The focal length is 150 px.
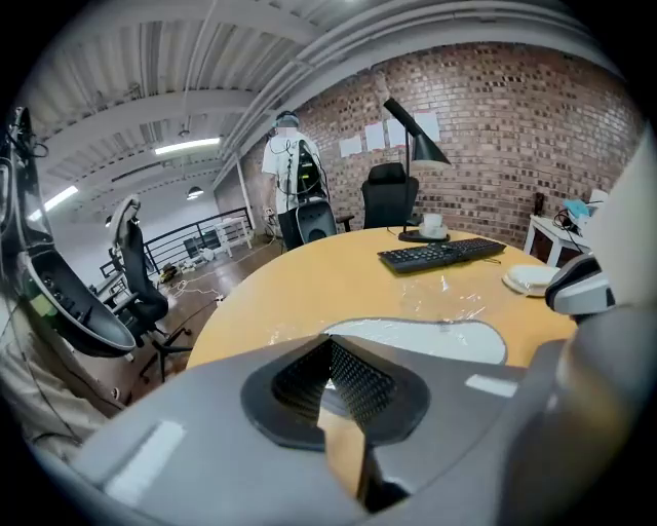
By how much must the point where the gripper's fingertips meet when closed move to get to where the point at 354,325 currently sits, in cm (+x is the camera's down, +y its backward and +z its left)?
(3.7, -10.0, -2.9)

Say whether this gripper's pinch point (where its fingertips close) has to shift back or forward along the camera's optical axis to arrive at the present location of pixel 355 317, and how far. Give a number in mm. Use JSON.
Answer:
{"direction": "forward", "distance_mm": 157}

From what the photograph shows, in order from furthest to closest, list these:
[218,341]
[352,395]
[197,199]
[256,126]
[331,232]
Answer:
[197,199], [256,126], [331,232], [218,341], [352,395]

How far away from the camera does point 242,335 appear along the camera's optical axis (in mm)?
262

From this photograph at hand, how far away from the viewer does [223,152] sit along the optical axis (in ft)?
10.272

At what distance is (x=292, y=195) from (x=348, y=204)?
3.704 feet

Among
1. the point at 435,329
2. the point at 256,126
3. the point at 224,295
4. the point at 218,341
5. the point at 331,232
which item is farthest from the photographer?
the point at 256,126

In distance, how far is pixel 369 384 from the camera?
67mm

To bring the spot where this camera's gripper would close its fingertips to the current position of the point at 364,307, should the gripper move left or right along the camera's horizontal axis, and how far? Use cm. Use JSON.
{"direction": "right", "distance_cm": 6.2}

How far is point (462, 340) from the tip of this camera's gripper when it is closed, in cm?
18.1

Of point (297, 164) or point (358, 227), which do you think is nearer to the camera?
point (297, 164)

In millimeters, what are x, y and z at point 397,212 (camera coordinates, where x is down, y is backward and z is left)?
(-435, -1251, -606)

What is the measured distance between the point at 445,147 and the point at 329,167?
4.742 feet

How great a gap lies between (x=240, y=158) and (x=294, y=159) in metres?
3.793

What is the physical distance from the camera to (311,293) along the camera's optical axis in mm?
359

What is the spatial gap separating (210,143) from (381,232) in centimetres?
351.2

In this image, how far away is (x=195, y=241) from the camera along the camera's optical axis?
322.0cm

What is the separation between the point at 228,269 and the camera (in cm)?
251.2

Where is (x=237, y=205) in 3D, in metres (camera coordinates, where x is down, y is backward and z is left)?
(-1.686, -4.127, 2.727)

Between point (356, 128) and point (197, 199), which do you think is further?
point (197, 199)

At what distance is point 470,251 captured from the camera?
1.150 ft

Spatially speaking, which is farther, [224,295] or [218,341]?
[224,295]

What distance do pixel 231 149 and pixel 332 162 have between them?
310.8 centimetres

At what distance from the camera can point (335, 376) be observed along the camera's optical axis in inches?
3.78

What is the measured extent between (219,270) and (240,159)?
3098 millimetres

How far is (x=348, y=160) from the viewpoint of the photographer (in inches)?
68.41

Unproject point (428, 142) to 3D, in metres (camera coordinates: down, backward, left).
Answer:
(-0.413, -0.399, -0.345)
